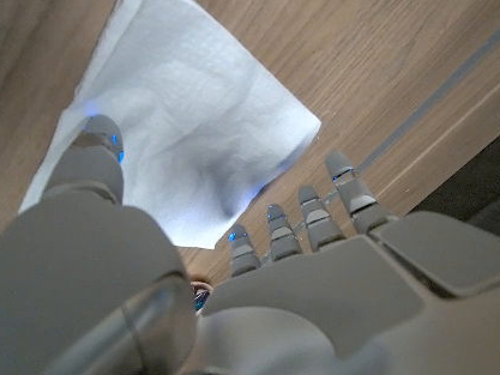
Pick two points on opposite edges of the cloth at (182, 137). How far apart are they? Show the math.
True size: about 14.1 cm
Opposite edges: (78, 85), (270, 181)
Apparent size = sqrt((270 - 78)^2 + (181 - 85)^2) = 215 px
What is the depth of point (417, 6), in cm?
17.9
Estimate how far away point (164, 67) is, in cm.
12.7
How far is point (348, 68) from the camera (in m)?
0.187
